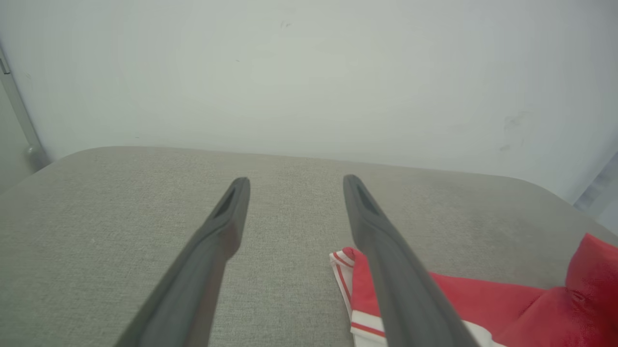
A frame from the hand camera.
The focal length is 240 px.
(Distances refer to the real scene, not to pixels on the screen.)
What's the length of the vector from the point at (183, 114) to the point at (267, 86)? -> roughly 242 mm
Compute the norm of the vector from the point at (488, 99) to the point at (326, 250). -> roughly 712 mm
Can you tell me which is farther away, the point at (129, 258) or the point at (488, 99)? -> the point at (488, 99)
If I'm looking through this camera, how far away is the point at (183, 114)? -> roughly 637 mm
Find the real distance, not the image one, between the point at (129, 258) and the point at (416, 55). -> roughly 710 mm
